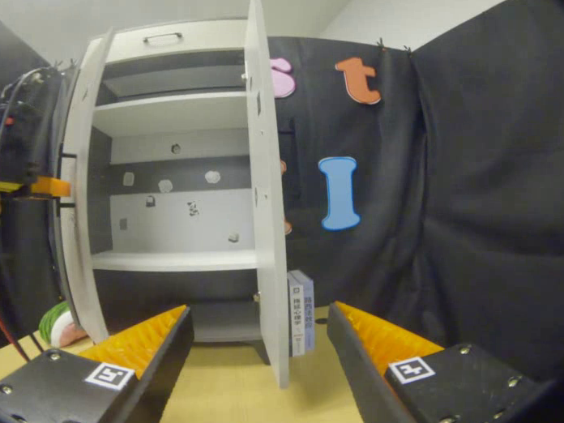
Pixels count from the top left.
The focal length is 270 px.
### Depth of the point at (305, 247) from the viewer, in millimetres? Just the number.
1001

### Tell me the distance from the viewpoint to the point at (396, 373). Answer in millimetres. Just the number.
69

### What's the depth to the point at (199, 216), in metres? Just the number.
0.783

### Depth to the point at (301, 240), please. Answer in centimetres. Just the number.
99.6

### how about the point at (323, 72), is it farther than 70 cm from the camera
yep

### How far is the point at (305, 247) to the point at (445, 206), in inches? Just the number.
24.5

